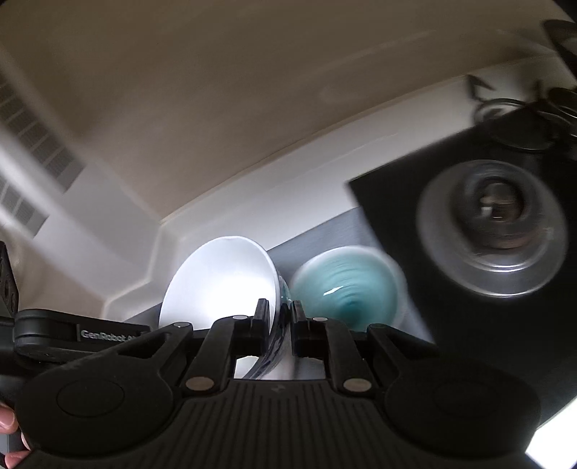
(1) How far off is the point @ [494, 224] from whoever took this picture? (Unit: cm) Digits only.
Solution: 20.4
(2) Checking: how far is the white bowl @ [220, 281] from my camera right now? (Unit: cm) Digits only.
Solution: 20.0
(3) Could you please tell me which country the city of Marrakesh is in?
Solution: Marrakesh is in Morocco.
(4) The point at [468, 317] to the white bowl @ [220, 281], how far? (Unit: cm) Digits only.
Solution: 23.4
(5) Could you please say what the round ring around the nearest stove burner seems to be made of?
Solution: Silvery metal
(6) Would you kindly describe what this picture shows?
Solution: A black gripper is at a white round dish, with a teal bowl and a gas stove on the counter beyond it.
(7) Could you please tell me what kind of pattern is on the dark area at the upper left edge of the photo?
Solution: A grid of small squares
